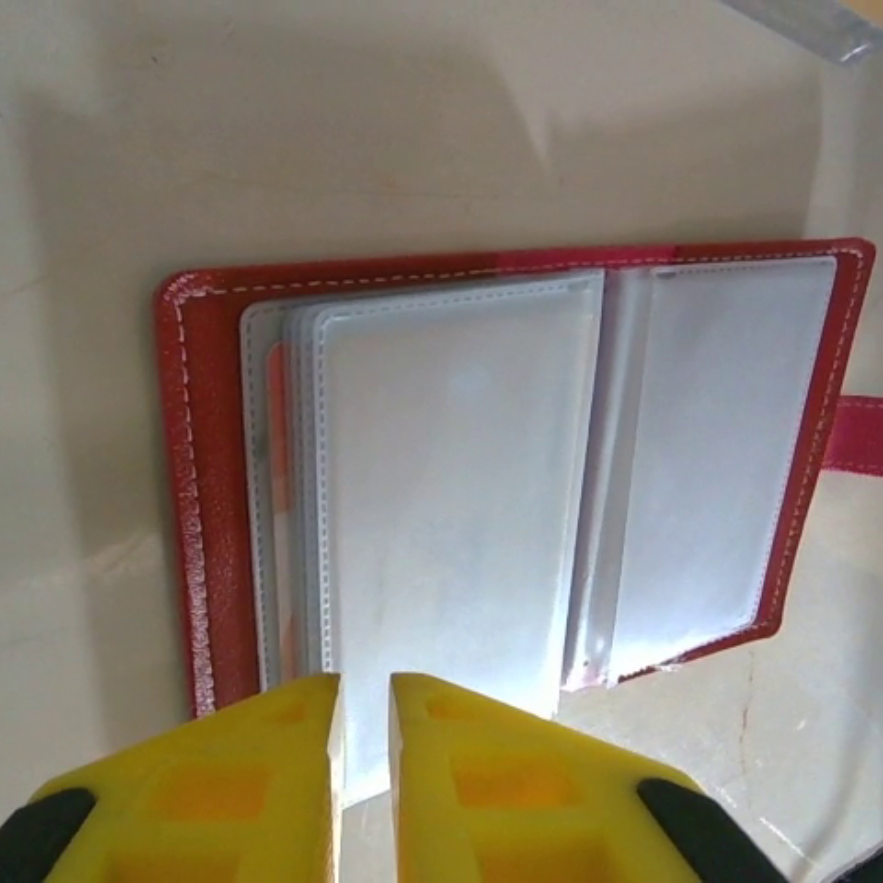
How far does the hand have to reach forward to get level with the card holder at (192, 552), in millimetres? Estimated 23 millimetres.
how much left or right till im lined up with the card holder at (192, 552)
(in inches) Something like 1.0 inches left.
